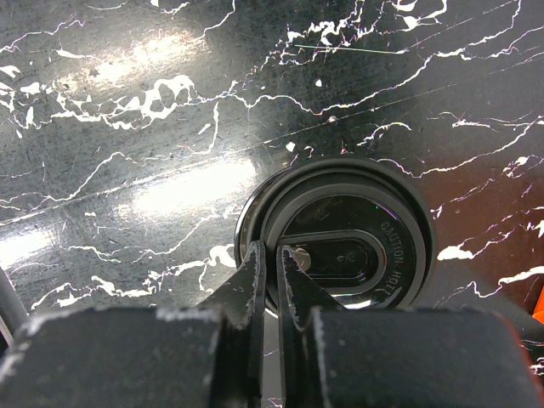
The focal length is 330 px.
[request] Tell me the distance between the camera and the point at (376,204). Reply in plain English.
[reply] The point at (376,204) sits about 138 mm away.
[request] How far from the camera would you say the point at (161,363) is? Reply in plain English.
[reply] I'd say 32 mm.
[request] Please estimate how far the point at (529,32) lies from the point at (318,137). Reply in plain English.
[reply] Around 161 mm, point to point.
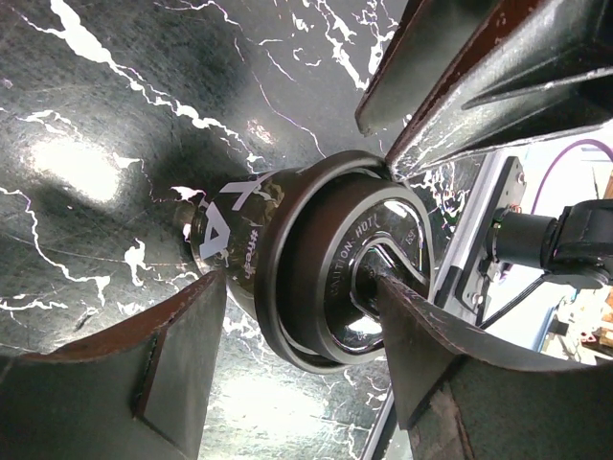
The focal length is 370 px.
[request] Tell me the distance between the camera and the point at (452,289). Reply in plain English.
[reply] The point at (452,289) sits about 426 mm away.
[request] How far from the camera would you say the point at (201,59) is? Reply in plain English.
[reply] I'd say 191 mm.
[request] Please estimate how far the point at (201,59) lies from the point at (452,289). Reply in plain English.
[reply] Around 357 mm, point to point.
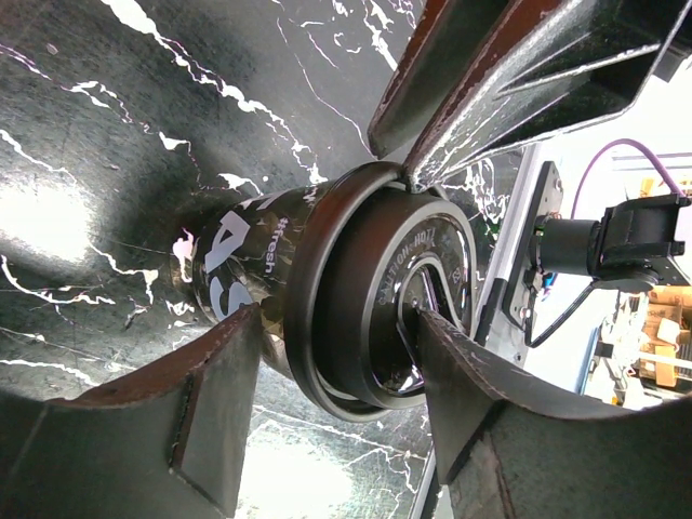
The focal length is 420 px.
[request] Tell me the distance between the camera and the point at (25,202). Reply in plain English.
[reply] The point at (25,202) sits about 146 mm away.
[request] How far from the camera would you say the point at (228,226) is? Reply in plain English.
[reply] I'd say 168 mm.
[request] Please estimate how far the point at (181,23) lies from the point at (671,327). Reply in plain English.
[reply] Around 3877 mm, point to point.
